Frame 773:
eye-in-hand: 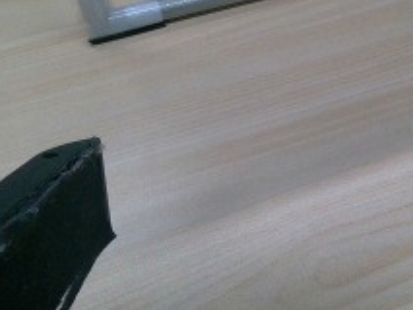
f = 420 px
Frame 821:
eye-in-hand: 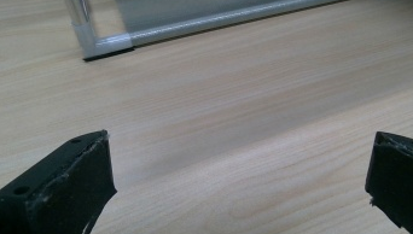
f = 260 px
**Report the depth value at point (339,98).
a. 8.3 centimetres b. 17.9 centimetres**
b

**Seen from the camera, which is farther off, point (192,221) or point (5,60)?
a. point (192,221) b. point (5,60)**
b

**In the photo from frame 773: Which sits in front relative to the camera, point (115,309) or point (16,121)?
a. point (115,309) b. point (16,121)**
a

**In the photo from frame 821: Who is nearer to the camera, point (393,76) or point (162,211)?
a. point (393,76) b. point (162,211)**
b

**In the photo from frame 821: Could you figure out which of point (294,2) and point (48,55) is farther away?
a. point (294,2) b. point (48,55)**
a

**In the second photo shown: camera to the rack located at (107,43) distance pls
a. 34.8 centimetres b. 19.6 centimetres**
b

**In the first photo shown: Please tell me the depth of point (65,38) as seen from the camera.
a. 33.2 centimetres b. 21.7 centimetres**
b

